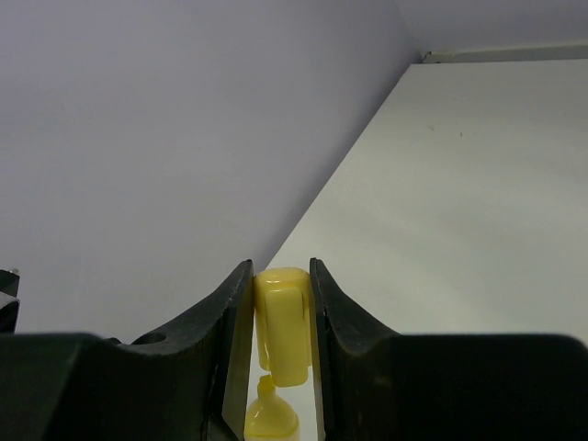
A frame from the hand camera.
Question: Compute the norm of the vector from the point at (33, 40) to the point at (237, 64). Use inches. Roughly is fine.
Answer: approx 9 inches

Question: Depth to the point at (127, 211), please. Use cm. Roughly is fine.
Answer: Roughly 49 centimeters from the viewpoint.

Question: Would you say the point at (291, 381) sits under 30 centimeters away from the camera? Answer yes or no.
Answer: yes

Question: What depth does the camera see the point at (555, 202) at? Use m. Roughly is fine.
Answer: Around 0.38 meters.

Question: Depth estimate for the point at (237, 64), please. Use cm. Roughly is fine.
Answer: It's about 51 centimeters away.

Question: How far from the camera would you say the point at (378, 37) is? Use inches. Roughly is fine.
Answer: It's roughly 25 inches from the lens.

